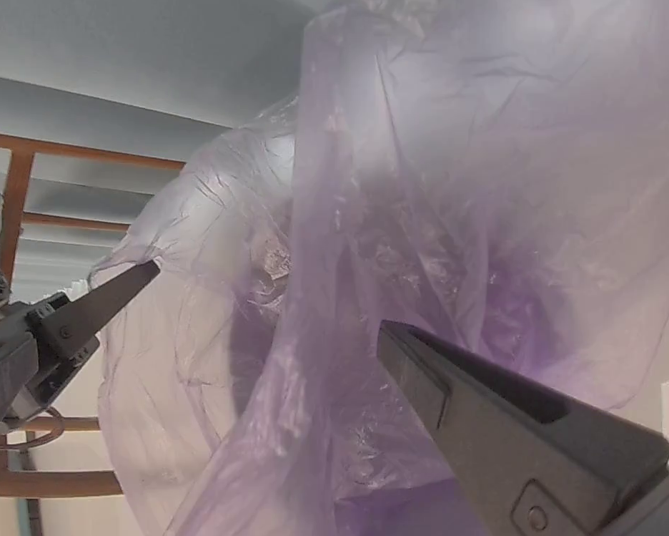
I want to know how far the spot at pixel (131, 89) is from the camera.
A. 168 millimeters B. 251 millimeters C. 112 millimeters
B

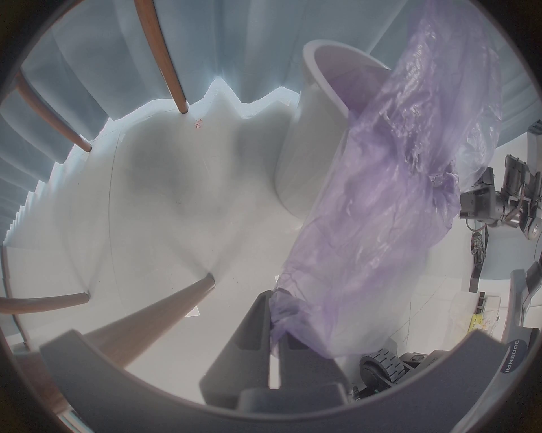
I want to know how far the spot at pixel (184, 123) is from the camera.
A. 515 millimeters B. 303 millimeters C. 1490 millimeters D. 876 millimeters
B

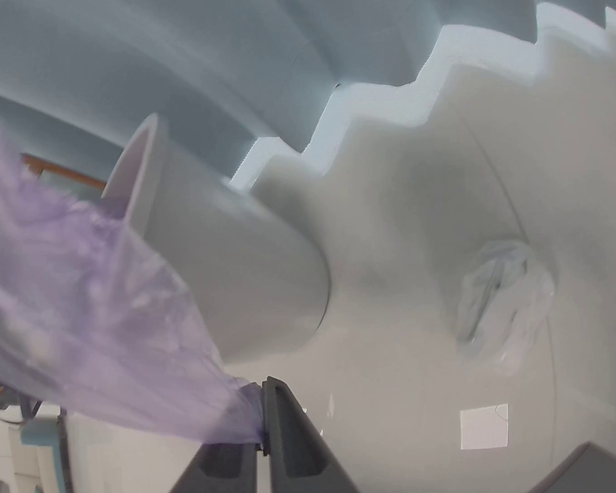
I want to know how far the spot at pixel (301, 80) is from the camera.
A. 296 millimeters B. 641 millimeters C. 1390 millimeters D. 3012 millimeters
A

